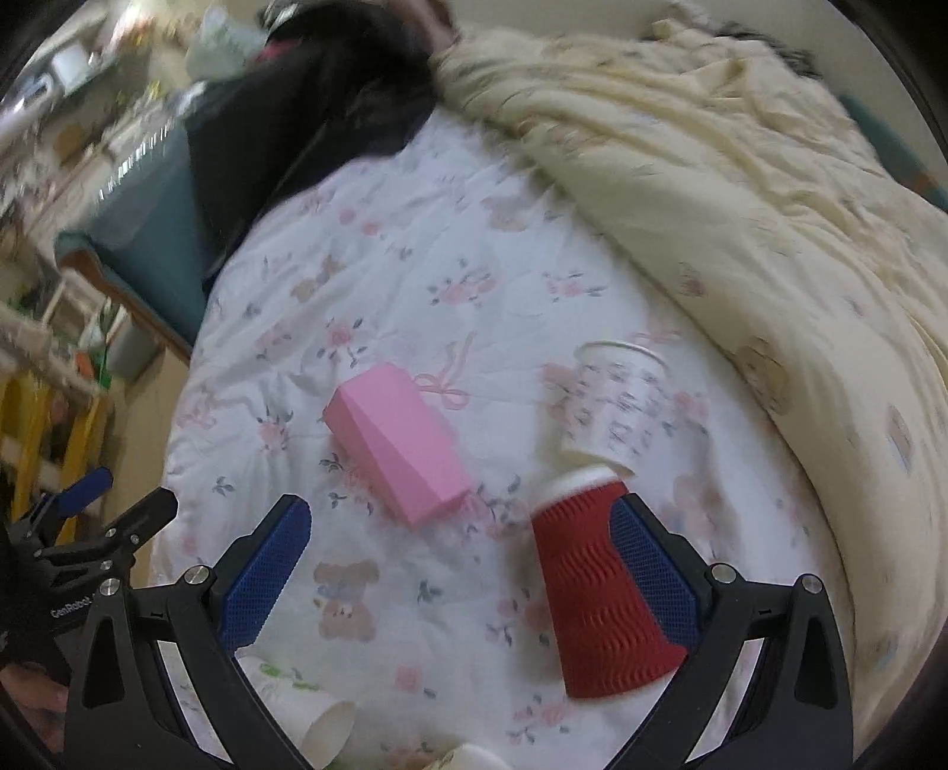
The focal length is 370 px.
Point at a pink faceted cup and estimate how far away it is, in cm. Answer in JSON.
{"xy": [397, 441], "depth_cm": 21.3}
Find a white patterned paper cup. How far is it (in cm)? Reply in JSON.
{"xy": [619, 403], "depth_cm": 20.0}
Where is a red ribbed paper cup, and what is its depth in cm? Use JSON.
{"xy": [598, 586], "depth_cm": 15.5}
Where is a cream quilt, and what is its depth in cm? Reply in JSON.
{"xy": [740, 195], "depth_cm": 21.1}
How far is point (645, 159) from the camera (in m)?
0.255
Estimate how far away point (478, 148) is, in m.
0.424
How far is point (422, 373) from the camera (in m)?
0.284
